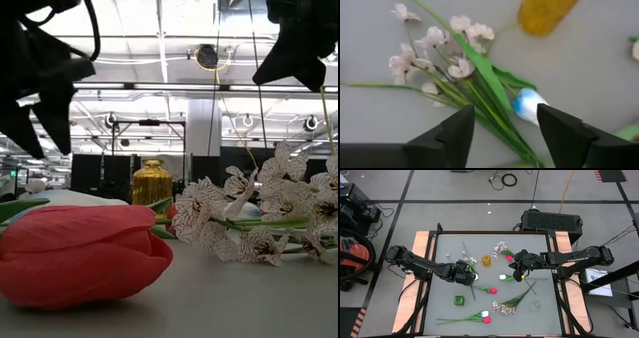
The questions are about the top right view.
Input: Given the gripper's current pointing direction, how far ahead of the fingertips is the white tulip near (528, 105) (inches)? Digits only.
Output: 2.3
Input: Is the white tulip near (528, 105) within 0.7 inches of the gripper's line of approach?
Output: no
